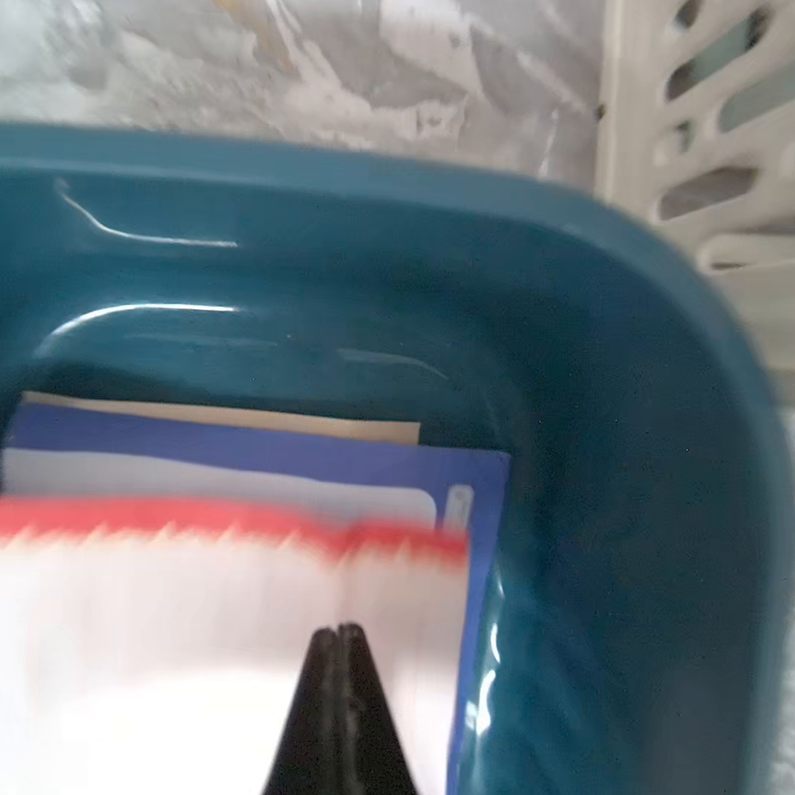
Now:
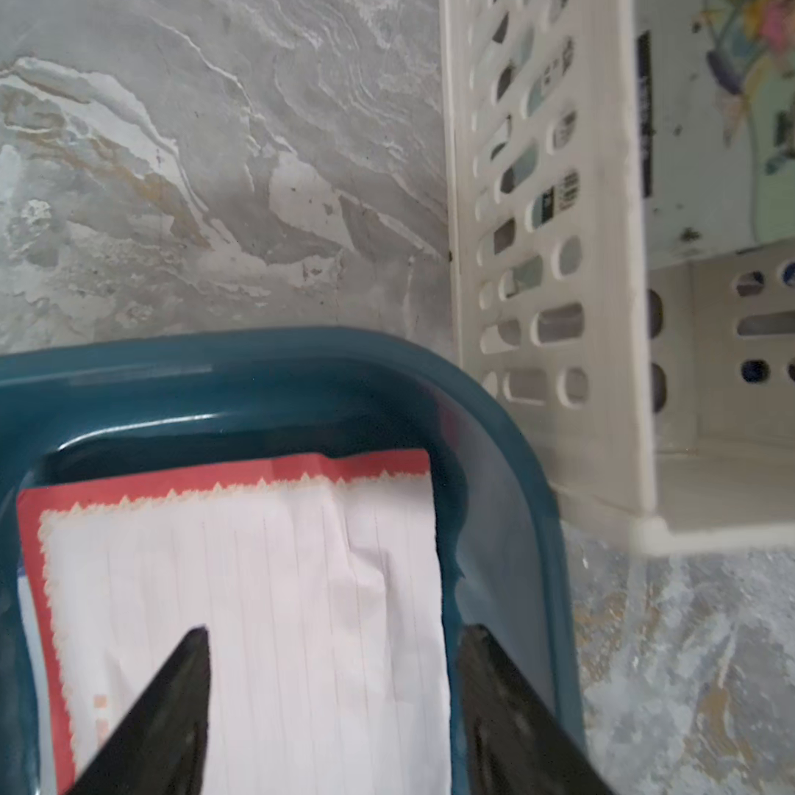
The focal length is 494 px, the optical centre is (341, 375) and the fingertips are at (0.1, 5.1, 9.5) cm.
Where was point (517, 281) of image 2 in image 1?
[739, 109]
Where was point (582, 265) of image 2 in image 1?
out of view
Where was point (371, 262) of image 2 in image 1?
[502, 115]
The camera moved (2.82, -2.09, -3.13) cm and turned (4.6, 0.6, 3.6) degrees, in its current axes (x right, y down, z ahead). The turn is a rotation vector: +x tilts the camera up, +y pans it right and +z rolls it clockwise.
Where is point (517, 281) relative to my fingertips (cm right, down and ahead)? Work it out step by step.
In image 1: (739, 109)
Lens distortion: small
Without the rotation = (739, 109) rotated by (-4.6, -0.6, -3.6) degrees = (699, 137)
Parallax in x = 699 − 517 = 182 px
Pixels from centre = 699 − 341 = 358 px
Depth = (focal length × move right − pixels from centre × move ahead) / parallax = (494 × 2.82 − 358 × (-3.13)) / 182 = (1393.08 − (-1120.54)) / 182 = 2513.62 / 182 = 13.8 cm
Right of the camera = (x − centre x) × depth / focal length = (517 − 341) × 13.8 / 494 = 4.9 cm
Down from the camera = (y − centre y) × depth / focal length = (281 − 375) × 13.8 / 494 = -2.6 cm
Offset = (right, down, depth) − fingertips = (4.9, -2.6, 13.8) − (0.1, 5.1, 9.5) = (4.8, -7.7, 4.3) cm
Between the fingers? no
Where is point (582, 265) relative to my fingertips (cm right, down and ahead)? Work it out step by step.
In image 1: out of view, so can't triangulate
Depth ≈ 9.7 cm
Right of the camera ≈ 4.8 cm
Down from the camera ≈ -2.0 cm
Offset = (right, down, depth) − fingertips = (4.8, -2.0, 9.7) − (0.1, 5.1, 9.5) = (4.7, -7.1, 0.2) cm
Between the fingers? no
